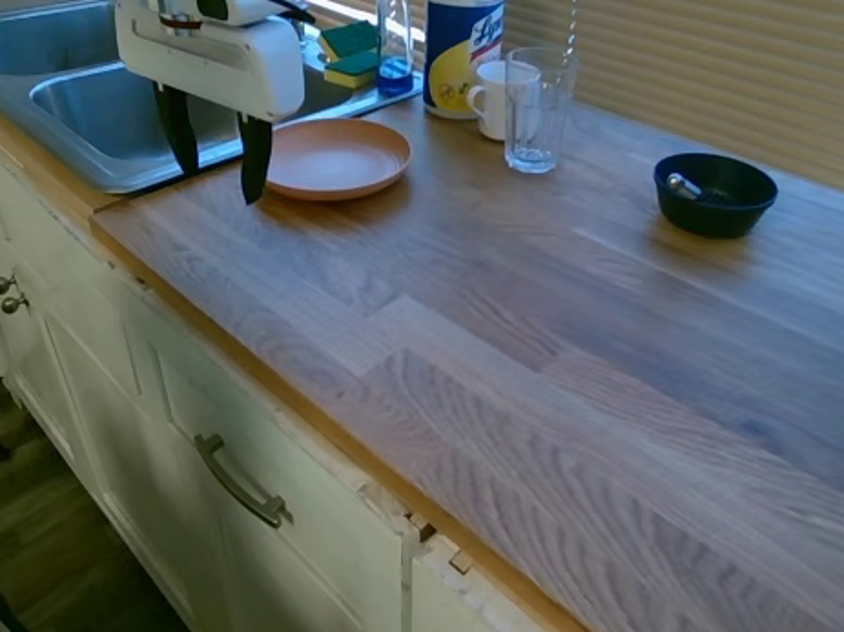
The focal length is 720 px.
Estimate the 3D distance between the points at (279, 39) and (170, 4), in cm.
8.7
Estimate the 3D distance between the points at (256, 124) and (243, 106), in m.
0.02
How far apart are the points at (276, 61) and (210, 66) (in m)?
0.07
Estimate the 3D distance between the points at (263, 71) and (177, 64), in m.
0.11
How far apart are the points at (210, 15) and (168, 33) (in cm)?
8.7
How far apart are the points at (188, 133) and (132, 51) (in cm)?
8.7
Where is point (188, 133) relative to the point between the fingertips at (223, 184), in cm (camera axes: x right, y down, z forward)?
-3.2, -4.8, -0.2
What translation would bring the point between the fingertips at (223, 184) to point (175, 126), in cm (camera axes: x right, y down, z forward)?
-4.0, -5.3, -1.5
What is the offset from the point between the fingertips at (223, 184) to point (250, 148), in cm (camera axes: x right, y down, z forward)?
4.0, -2.8, -6.7
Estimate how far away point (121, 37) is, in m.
0.65
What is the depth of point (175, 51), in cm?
61.1
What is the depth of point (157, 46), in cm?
62.3
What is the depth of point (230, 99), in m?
0.59
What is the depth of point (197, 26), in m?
0.57
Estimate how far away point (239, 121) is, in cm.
61.2
